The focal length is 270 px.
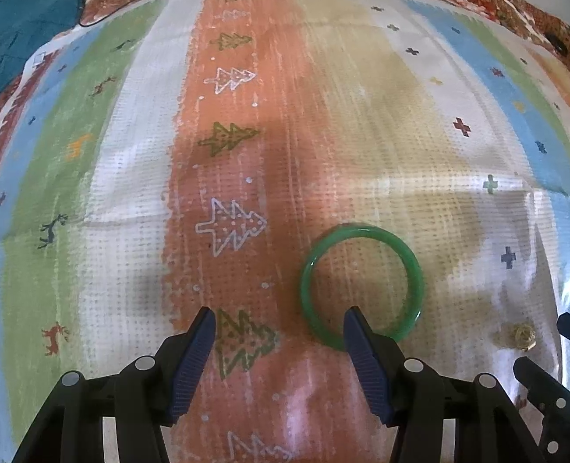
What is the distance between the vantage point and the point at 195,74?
199 millimetres

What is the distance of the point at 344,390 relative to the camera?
4.90 inches

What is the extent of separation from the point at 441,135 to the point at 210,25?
26.3 cm

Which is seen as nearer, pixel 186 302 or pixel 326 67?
pixel 186 302

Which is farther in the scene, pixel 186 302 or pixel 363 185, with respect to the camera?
pixel 363 185

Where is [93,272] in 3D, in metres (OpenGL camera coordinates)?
(-0.123, -0.024, -0.140)

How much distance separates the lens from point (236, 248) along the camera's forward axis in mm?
150

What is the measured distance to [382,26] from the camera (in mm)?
238

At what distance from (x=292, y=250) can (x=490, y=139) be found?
20.4cm

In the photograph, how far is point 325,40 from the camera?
0.22 m

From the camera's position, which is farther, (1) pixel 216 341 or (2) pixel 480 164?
(2) pixel 480 164

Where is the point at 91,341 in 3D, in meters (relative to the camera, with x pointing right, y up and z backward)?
(-0.120, -0.066, -0.125)

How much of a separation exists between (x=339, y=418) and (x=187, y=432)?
84 millimetres

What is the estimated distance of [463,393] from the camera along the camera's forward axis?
61 millimetres

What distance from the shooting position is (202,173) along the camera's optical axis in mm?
165

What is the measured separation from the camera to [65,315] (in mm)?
129

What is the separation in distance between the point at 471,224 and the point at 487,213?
0.070ft

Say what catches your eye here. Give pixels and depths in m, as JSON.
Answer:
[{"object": "striped cloth", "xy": [121, 203], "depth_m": 0.157}]
